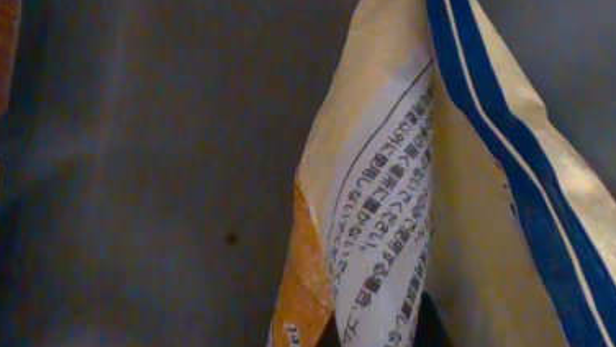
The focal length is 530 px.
how far away is the surface at 105,112 from the surface at 449,15
Measure in cm. Just the number.
8.8
which is nearer, the surface at 449,15 or the surface at 290,180
surface at 449,15
Need depth of the surface at 158,110 from the camera. Measure in cm. Just the number.
13.4
20 cm: is the surface at 105,112 farther than that from the camera? Reply YES or NO.
NO
Compute the depth of the surface at 236,69 in camera coordinates. Measure in cm. Just the number.
12.5
